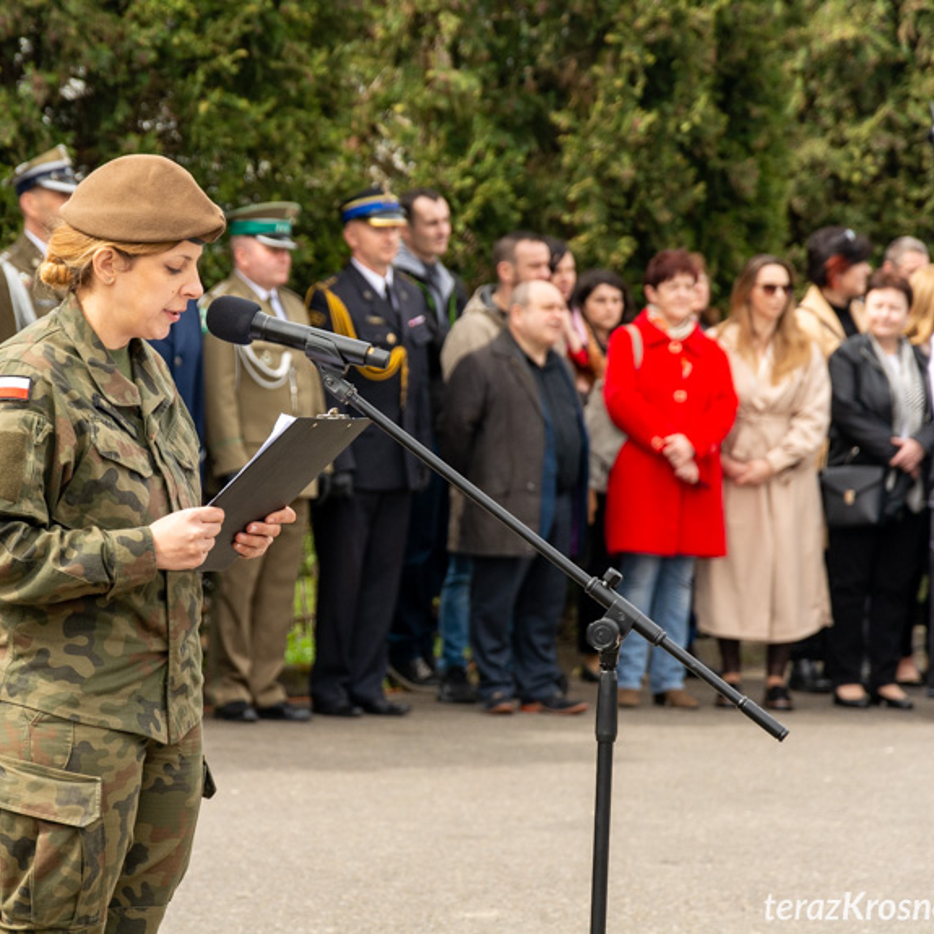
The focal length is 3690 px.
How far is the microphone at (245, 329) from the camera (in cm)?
736.4
